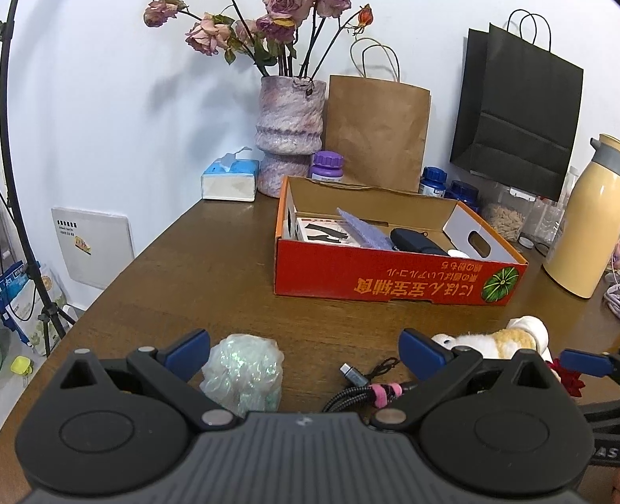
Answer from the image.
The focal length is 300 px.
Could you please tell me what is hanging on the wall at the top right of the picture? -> It is a black bag with thin looped handles.
Of the surface at (x=96, y=96) and the surface at (x=548, y=191), which has the smaller depth? -> the surface at (x=548, y=191)
Which is closest to the camera between the surface at (x=337, y=365) and the counter @ (x=227, y=271)? -> the surface at (x=337, y=365)
Is the surface at (x=342, y=314) farther from the camera than the surface at (x=346, y=93), or is it the other way around? -> the surface at (x=346, y=93)
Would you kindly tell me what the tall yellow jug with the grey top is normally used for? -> Holding and pouring drinks
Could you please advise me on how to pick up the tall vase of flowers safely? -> Please hold the vase upright and grip it firmly around its body, taking care not to knock the flowers.
